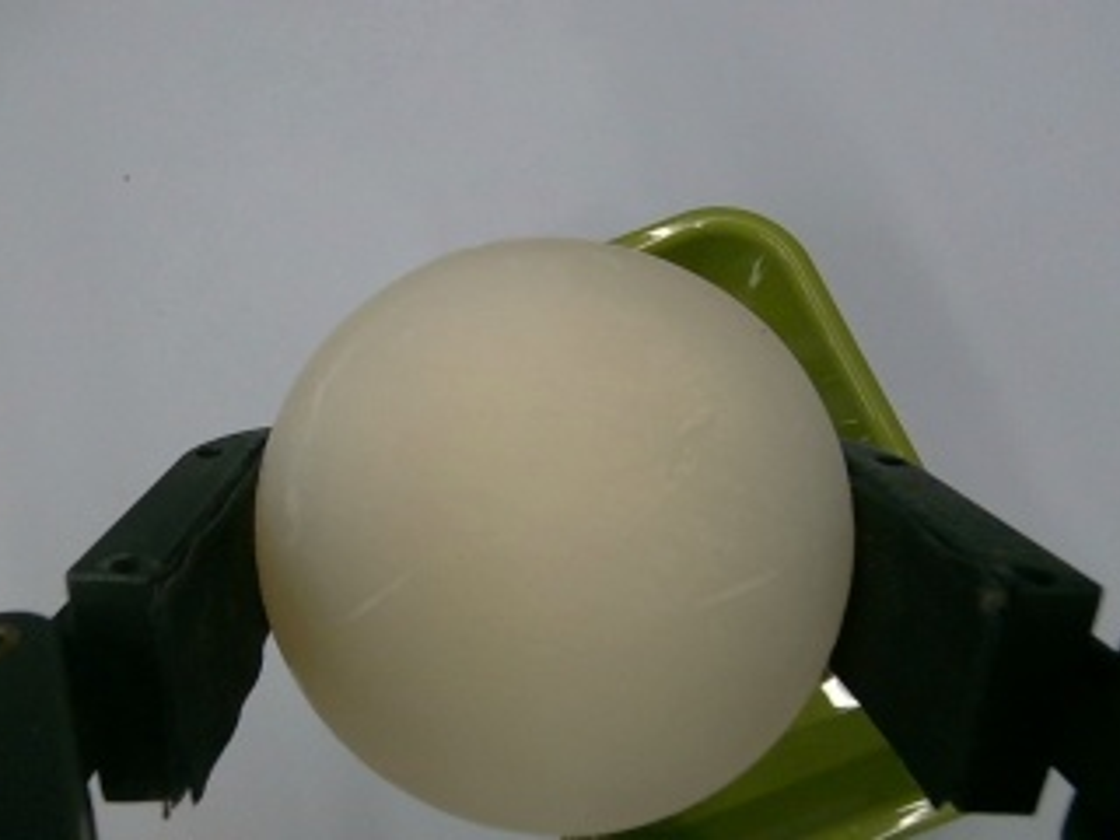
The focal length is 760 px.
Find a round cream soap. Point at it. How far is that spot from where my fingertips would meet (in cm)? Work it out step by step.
Where the fingertips would meet: at (520, 478), depth ≈ 11.2 cm
Round cream soap: at (558, 523), depth ≈ 7.6 cm
Forward = object depth - fingertip depth = 7.6 - 11.2 = -3.6 cm
Right of the fingertips ≈ 0.1 cm
Down from the fingertips ≈ 0.2 cm
Distance = √(forward² + right² + down²) = √((-3.6)² + 0.1² + 0.2²) = 3.6 cm
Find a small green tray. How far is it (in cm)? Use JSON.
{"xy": [831, 789], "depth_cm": 14.9}
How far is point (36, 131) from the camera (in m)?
0.233
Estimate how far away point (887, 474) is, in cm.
8.6
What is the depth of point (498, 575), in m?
0.076
